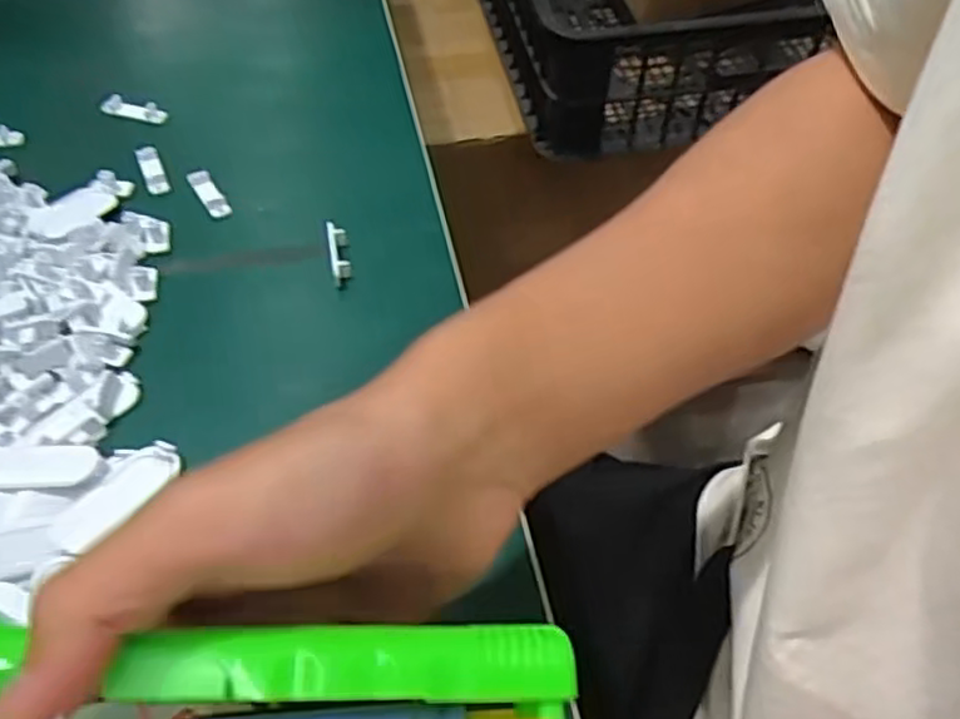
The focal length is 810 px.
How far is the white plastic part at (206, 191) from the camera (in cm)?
41.3
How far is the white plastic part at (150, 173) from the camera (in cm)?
42.2
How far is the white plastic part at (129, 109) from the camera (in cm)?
45.5
